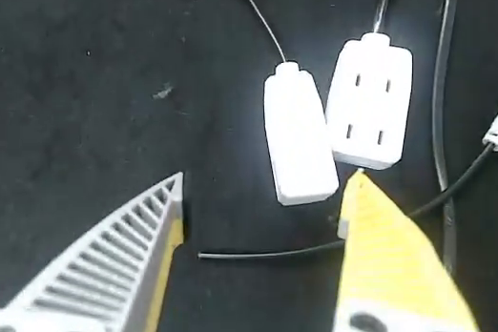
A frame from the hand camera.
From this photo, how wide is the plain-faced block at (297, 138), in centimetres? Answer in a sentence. From the image, the width of the plain-faced block at (297, 138) is estimated at 2.2 centimetres.
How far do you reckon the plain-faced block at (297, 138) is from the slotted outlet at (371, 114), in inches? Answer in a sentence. From the plain-faced block at (297, 138) to the slotted outlet at (371, 114) it is 1.2 inches.
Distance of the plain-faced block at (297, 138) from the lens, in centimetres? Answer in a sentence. Relative to the camera, the plain-faced block at (297, 138) sits at a depth of 15.5 centimetres.
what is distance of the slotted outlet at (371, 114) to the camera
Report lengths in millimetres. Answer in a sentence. The slotted outlet at (371, 114) has a depth from the camera of 163 millimetres.
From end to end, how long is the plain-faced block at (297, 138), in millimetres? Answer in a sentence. The physical length of the plain-faced block at (297, 138) comes to roughly 54 millimetres.
